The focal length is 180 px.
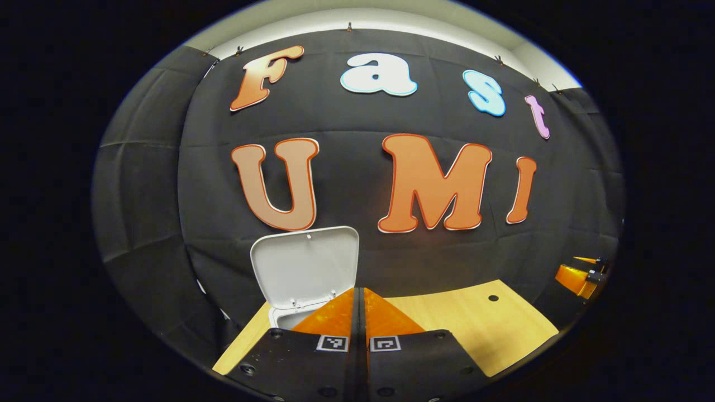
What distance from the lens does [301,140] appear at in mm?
455

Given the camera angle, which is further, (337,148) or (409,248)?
(409,248)

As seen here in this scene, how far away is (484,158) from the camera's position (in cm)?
47.7

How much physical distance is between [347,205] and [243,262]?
52.3 cm

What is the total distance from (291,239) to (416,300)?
68.0 cm

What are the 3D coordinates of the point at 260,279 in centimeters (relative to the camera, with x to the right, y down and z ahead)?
(-18.9, 16.2, 28.1)

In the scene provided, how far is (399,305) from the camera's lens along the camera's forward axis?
0.657m

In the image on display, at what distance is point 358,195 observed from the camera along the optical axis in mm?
521

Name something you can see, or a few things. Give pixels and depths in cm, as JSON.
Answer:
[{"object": "lid", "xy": [305, 267], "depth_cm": 33.3}, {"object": "bin", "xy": [287, 317], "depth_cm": 31.5}]

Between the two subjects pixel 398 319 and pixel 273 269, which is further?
pixel 273 269

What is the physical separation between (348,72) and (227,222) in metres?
0.736

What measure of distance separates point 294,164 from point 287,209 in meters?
0.165

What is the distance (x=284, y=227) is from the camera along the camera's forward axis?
555 millimetres

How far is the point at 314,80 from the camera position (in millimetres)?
427

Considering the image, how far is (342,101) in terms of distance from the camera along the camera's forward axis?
0.450 m

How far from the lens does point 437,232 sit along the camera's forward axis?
0.560 meters

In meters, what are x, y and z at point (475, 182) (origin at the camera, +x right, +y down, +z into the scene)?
(0.388, -0.086, 0.501)

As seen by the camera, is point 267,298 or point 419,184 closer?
point 267,298
